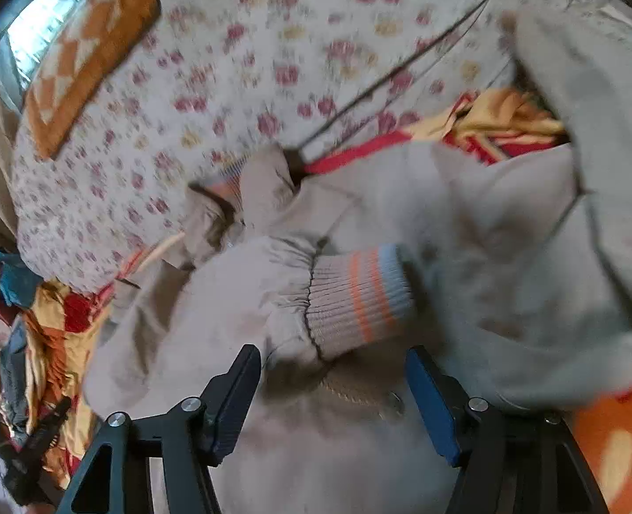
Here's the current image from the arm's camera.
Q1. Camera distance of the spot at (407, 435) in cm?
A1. The estimated depth of the spot at (407, 435) from the camera is 10.1 centimeters.

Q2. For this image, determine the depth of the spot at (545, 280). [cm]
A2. The camera is separated from the spot at (545, 280) by 9.6 centimeters.

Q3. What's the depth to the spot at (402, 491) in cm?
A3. Relative to the camera, the spot at (402, 491) sits at a depth of 8.3 centimeters.

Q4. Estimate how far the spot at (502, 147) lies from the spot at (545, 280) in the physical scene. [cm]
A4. The straight-line distance between the spot at (545, 280) and the spot at (502, 147) is 12.6 centimeters.

